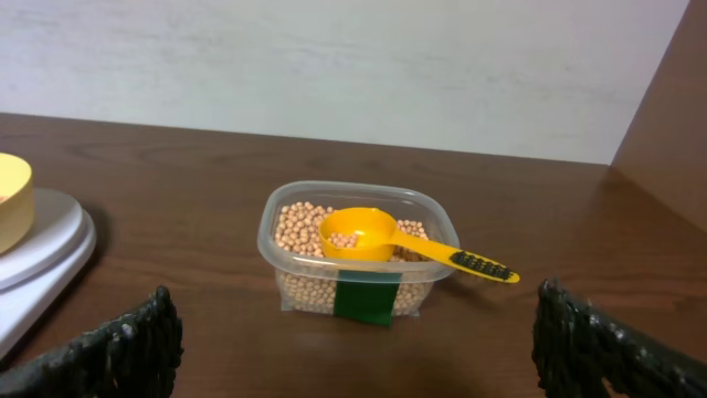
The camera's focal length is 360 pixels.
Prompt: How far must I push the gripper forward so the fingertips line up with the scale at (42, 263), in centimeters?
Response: Approx. 15.7 cm.

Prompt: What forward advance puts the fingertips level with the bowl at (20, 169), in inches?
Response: 7.7 in.

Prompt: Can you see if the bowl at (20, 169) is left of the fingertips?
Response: Yep.

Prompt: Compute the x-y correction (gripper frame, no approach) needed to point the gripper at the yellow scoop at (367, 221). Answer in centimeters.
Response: Move 1.4 cm to the right and 8.4 cm down.

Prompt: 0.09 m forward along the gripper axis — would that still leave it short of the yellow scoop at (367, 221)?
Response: Yep.

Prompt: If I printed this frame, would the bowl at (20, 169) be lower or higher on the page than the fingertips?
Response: In the frame, the bowl at (20, 169) appears higher than the fingertips.

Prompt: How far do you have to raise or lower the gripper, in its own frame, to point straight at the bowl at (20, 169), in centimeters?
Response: In the gripper's frame, the vertical correction needed to align with the bowl at (20, 169) is 2.7 cm down.

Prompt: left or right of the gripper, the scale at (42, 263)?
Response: I'd say left.

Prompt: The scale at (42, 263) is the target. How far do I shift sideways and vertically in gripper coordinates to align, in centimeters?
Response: The alignment correction needed for the scale at (42, 263) in the gripper's own frame is 24.1 cm to the left and 9.1 cm down.

